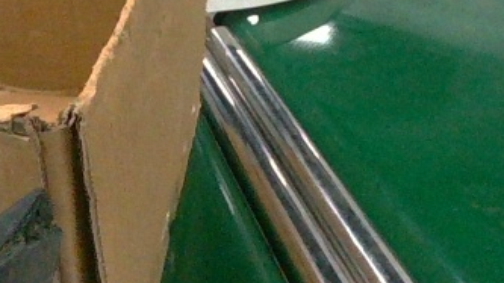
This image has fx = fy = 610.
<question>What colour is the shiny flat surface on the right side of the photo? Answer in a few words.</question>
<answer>Dark green</answer>
<question>Check the wrist cam and decide if the hand goes up or down to aim at the steel rail at pixel (332, 214). Tell me briefly.</question>
<answer>Down.</answer>
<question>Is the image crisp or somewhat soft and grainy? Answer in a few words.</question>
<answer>Somewhat soft and grainy</answer>
<question>How far does the camera sit from the steel rail at pixel (332, 214), in mm? Roughly is fine. Tell me briefly.</question>
<answer>429 mm, roughly.</answer>
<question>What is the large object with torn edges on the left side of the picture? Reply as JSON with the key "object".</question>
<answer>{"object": "cardboard box"}</answer>
<question>How far do I shift left or right to line up with the steel rail at pixel (332, 214), in mm? Roughly is fine. Tell me briefly.</question>
<answer>Best guess: 44 mm right.</answer>
